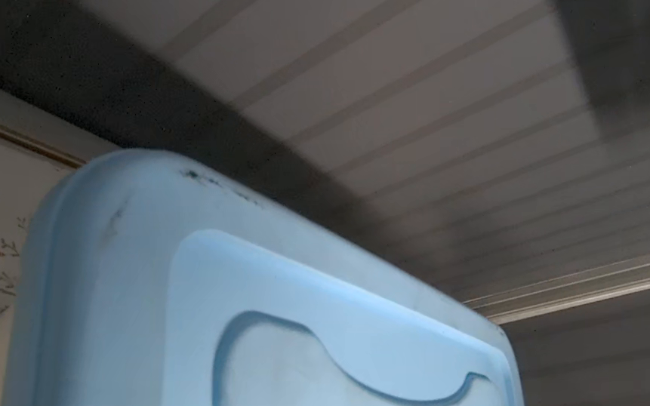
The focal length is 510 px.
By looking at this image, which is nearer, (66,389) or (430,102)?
(66,389)

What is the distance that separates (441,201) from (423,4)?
235 millimetres

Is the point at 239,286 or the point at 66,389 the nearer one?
the point at 66,389

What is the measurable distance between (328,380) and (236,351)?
0.145 ft

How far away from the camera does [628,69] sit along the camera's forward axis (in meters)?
0.361

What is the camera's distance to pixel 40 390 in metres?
0.101

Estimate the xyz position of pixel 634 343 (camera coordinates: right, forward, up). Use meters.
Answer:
(0.440, 0.683, -0.187)

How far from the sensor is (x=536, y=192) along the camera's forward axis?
50.5 centimetres

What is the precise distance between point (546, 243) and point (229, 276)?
1.847ft

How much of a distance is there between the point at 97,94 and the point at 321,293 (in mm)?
236

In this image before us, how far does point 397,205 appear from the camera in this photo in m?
0.510

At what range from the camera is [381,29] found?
0.319 metres

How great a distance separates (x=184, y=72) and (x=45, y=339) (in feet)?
0.827

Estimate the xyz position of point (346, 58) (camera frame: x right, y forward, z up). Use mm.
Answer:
(15, 336, 80)

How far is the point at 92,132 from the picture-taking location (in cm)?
37.9

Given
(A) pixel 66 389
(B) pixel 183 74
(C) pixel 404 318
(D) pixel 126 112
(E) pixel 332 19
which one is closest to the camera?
(A) pixel 66 389

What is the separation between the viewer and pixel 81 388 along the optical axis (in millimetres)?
105

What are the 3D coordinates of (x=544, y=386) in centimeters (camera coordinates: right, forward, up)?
(33.9, 73.5, -26.3)

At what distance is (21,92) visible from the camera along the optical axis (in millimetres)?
342

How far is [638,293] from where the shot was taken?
2.302ft

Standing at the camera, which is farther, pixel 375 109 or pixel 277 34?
pixel 375 109

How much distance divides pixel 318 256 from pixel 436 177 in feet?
0.988

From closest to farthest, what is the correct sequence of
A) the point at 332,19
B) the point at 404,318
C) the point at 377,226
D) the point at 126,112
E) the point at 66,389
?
the point at 66,389
the point at 404,318
the point at 332,19
the point at 126,112
the point at 377,226
